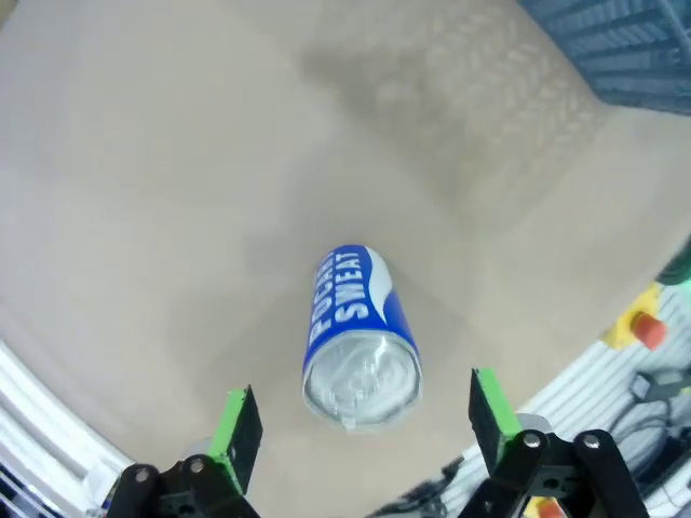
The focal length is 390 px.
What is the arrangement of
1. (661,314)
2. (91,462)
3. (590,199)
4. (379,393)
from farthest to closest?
(661,314)
(91,462)
(590,199)
(379,393)

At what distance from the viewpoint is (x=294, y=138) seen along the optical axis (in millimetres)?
243

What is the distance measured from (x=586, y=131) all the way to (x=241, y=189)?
25.9 cm

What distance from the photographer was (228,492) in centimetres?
9.0

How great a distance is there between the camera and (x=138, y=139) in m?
0.236

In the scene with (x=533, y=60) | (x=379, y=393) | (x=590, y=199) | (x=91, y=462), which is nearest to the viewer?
(x=379, y=393)

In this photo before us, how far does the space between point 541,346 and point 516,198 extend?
13.5 cm

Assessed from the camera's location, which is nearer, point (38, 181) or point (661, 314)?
point (38, 181)

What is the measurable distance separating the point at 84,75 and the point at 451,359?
0.369m

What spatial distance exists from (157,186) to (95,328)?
142mm

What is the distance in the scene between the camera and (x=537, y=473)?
88 millimetres

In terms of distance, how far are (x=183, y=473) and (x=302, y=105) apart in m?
0.220

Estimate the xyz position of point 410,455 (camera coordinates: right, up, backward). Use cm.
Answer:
(5.5, -17.0, -34.7)

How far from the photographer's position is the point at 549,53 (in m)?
0.225

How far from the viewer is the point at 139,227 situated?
25.8cm

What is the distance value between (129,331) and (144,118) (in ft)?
0.564

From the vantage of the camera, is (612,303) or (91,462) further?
(91,462)

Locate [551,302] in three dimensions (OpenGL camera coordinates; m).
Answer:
(0.164, -0.019, -0.295)

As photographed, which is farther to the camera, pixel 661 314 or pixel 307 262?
pixel 661 314

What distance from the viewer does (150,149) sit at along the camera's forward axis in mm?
239

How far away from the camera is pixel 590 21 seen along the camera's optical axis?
168mm

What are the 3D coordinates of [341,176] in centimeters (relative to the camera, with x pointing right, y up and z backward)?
(-0.8, 6.9, -25.4)

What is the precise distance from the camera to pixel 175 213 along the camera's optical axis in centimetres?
25.6
